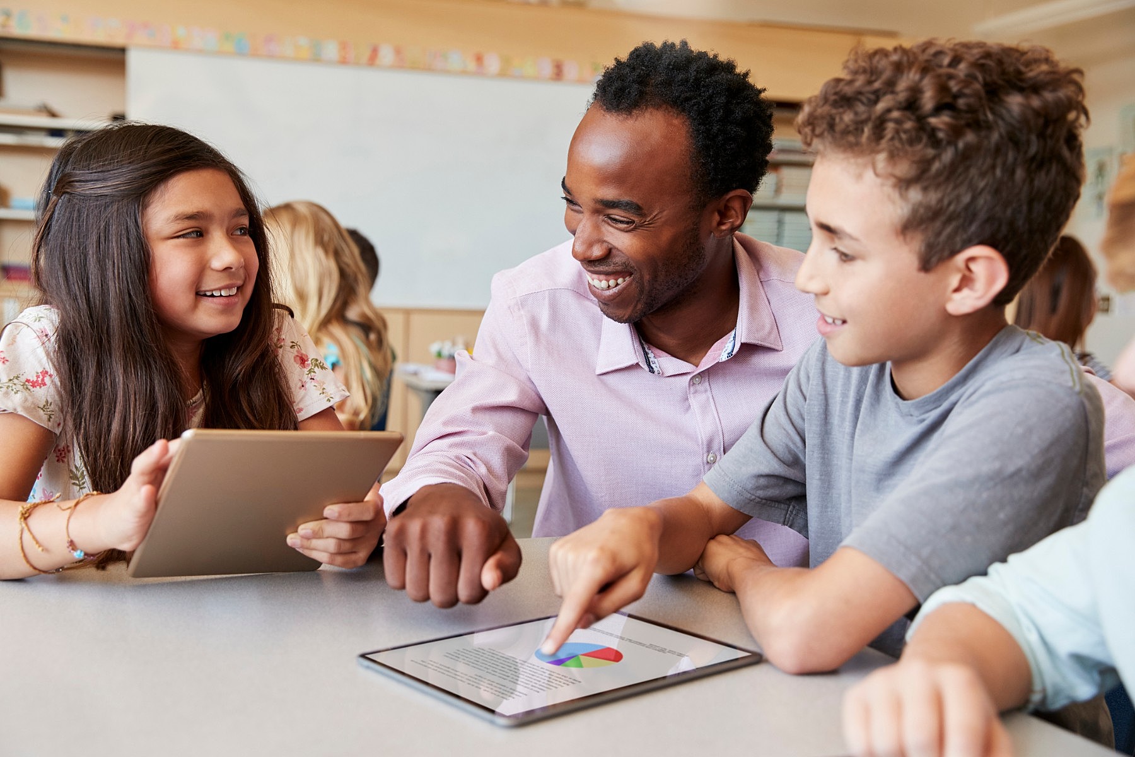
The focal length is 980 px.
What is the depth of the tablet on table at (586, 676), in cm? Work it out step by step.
Edge pixels: (361, 663), (761, 658)
Actual size ≈ 31.9 cm
Size in the image = √((761 - 361)² + (663 - 658)²) = 400 px
Distance from the camera = focal length · actual size / size in the image = 980 · 31.9 / 400 = 78.2 cm
